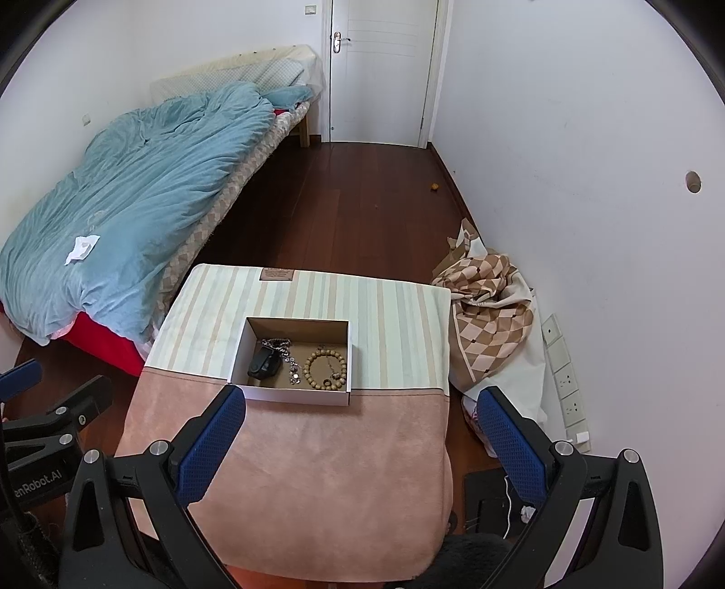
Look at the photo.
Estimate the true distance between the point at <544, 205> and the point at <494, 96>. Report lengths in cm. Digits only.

69.9

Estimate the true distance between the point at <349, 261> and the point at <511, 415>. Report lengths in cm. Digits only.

121.7

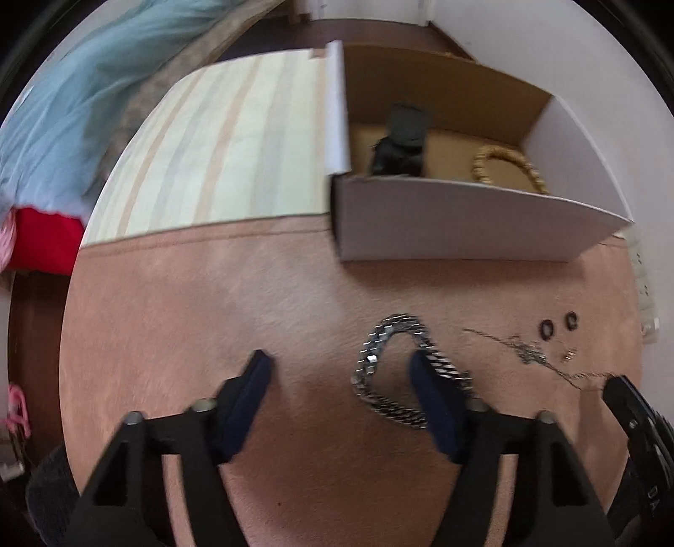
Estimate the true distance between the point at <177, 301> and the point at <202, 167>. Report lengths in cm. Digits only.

10.3

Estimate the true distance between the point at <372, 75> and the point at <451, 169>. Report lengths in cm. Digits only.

8.5

